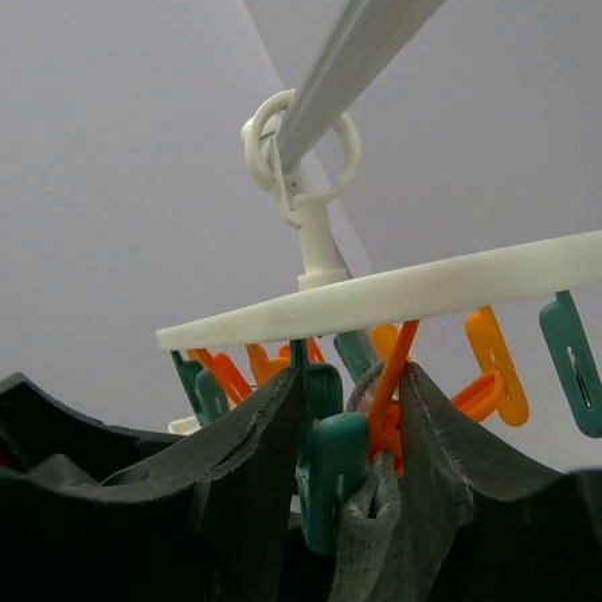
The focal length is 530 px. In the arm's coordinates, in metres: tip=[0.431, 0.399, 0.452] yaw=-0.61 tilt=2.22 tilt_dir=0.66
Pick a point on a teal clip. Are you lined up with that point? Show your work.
Teal clip: pixel (332, 472)
Going straight down, the gripper lands at: (370, 423)
Offset right in the picture: about -0.012 m
Offset up in the picture: about -0.014 m
Picture right, in the arm's axes = (cos(yaw), sin(yaw)) = (cos(-0.61), sin(-0.61)) = (0.820, -0.573)
Picture up, in the arm's axes = (-sin(yaw), cos(yaw)) = (0.573, 0.820)
Move = offset right * picture right + offset up * picture up = -0.012 * (0.820, -0.573) + (-0.014) * (0.573, 0.820) = (-0.018, -0.005) m
Goal = tip + move = (0.431, 0.399) + (-0.018, -0.005) = (0.413, 0.394) m
Length of the move = sqrt((-0.018)^2 + (-0.005)^2) = 0.019 m
Lined up (within 0.02 m)? 0.019 < 0.02, so yes
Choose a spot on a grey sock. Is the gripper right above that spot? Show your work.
Grey sock: pixel (372, 546)
Going straight down, the gripper lands at: (370, 423)
Offset right in the picture: about -0.008 m
Offset up in the picture: about -0.025 m
Picture right, in the arm's axes = (cos(yaw), sin(yaw)) = (cos(-0.61), sin(-0.61)) = (0.820, -0.573)
Picture up, in the arm's axes = (-sin(yaw), cos(yaw)) = (0.573, 0.820)
Move = offset right * picture right + offset up * picture up = -0.008 * (0.820, -0.573) + (-0.025) * (0.573, 0.820) = (-0.021, -0.016) m
Goal = tip + move = (0.431, 0.399) + (-0.021, -0.016) = (0.410, 0.383) m
Length of the move = sqrt((-0.021)^2 + (-0.016)^2) = 0.026 m
Lined up (within 0.02 m)? 0.026 >= 0.02, so no
